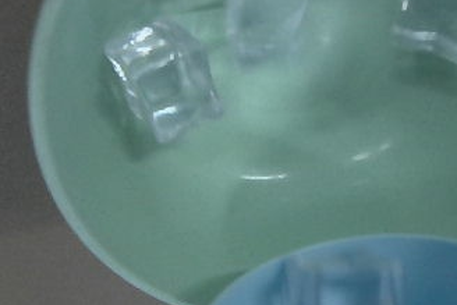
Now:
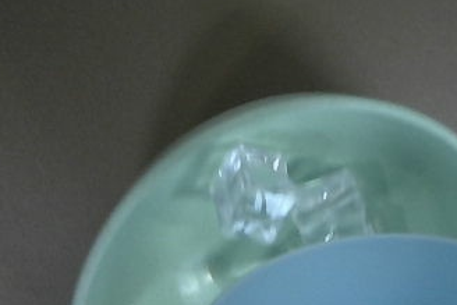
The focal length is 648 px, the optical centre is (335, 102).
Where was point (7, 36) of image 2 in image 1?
out of view
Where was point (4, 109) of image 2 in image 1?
out of view
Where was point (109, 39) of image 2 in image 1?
out of view
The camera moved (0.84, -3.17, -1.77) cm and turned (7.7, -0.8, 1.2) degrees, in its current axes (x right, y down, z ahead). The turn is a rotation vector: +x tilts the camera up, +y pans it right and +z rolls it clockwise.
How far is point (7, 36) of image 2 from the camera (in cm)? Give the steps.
Same point in image 1: out of view, so can't triangulate
Estimated depth: about 18.0 cm
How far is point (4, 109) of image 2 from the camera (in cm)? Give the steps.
Same point in image 1: out of view, so can't triangulate
Estimated depth: about 18.6 cm
